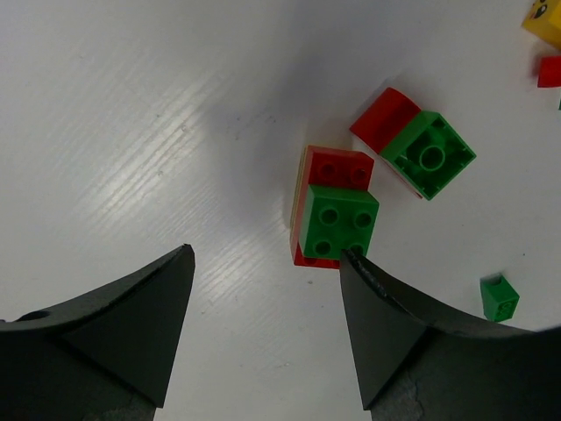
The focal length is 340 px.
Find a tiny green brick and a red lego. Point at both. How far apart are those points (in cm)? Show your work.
Tiny green brick: pixel (500, 296), depth: about 23.5 cm
Red lego: pixel (392, 111), depth: about 18.2 cm
Gap in the image plane: about 14.5 cm
Depth gap = 23.5 - 18.2 = 5.3 cm
Total distance = sqrt(gap in the image plane^2 + depth gap^2) = sqrt(14.5^2 + 5.3^2) = 15.4 cm
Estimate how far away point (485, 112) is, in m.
0.20
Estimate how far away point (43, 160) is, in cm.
19.7
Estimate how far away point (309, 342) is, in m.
0.26
